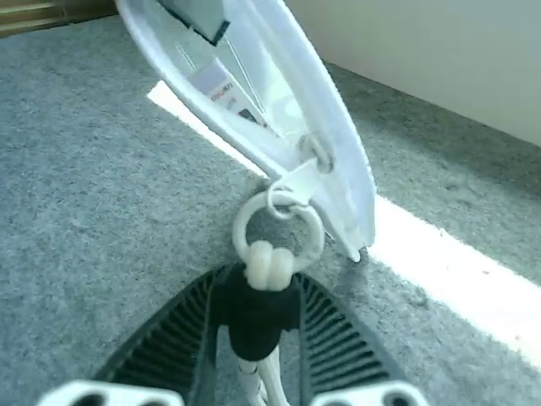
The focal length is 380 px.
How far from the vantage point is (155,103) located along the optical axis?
0.422 metres

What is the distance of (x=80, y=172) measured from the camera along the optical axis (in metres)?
0.331

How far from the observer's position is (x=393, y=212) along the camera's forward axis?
31.8cm

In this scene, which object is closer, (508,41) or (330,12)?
(508,41)

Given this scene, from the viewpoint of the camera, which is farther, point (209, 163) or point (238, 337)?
point (209, 163)

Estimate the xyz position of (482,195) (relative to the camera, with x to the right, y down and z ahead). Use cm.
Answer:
(18.0, -0.7, 34.2)

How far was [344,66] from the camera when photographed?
0.525 m

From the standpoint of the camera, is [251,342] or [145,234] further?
[145,234]

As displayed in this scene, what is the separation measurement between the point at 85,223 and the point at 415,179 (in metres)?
0.281

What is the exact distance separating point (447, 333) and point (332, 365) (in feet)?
0.613

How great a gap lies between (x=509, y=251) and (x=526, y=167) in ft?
0.425

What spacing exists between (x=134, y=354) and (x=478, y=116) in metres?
0.457

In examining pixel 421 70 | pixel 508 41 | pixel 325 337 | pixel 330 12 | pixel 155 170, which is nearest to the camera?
pixel 325 337

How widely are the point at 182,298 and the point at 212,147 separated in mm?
278

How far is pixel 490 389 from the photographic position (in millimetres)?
216

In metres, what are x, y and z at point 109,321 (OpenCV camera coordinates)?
(-0.103, 0.072, 0.231)

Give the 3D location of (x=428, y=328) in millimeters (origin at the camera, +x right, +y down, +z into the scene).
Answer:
(93, 79, 241)

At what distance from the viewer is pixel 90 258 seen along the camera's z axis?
0.265 m

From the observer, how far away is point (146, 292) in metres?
0.248

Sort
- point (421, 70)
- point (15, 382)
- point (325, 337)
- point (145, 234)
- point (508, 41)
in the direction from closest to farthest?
point (325, 337)
point (15, 382)
point (145, 234)
point (508, 41)
point (421, 70)

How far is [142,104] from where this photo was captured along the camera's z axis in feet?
1.375

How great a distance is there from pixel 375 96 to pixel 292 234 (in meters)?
0.260

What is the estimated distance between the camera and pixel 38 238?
275mm
